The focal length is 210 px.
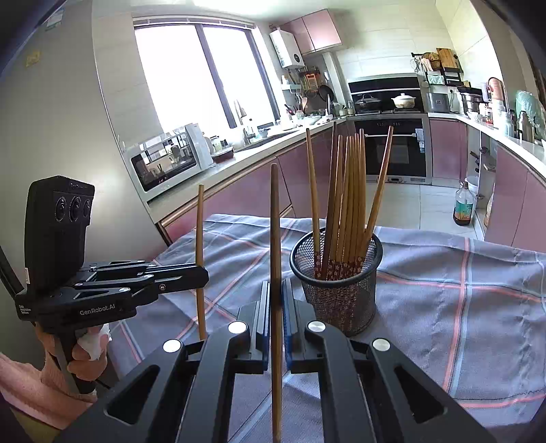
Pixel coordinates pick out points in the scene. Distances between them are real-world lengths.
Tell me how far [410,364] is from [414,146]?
7.544 feet

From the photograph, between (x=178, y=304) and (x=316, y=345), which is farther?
(x=178, y=304)

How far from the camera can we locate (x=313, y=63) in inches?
79.61

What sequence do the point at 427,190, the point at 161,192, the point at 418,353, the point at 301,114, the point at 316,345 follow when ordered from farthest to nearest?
1. the point at 301,114
2. the point at 427,190
3. the point at 161,192
4. the point at 418,353
5. the point at 316,345

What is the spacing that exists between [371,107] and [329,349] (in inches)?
96.11

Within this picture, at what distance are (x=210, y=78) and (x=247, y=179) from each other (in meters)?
1.243

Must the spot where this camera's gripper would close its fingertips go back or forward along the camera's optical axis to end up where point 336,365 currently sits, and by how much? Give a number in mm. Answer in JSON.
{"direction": "back", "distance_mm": 72}

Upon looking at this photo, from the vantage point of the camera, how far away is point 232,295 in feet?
1.028

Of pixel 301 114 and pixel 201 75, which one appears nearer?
pixel 201 75

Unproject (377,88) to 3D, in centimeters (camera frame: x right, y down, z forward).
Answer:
(119.5, -170.7, 176.3)

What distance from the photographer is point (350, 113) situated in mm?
2075

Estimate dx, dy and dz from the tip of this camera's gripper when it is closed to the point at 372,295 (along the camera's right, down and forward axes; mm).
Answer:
(97, 24, 59)

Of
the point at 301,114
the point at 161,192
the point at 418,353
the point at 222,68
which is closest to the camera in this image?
the point at 418,353

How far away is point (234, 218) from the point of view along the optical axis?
54.0cm

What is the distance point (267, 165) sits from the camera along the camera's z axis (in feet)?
3.391

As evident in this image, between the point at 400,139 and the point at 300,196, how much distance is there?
1.391 metres

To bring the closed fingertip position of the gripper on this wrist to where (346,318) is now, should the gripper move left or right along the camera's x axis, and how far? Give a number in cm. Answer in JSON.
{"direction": "right", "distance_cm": 7.0}

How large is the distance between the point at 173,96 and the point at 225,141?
0.562 metres

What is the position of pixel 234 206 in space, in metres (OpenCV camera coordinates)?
(-0.171, -0.126, 0.887)

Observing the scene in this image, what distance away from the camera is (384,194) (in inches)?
74.27

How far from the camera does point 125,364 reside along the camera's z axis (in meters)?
0.226

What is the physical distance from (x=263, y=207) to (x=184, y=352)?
3.265ft

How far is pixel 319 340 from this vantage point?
0.239 ft

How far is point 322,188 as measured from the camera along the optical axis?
1.586m

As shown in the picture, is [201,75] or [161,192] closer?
[161,192]

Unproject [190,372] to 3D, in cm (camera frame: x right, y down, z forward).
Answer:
(-3.2, 5.2, 6.3)

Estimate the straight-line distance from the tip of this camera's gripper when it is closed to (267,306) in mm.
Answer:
35
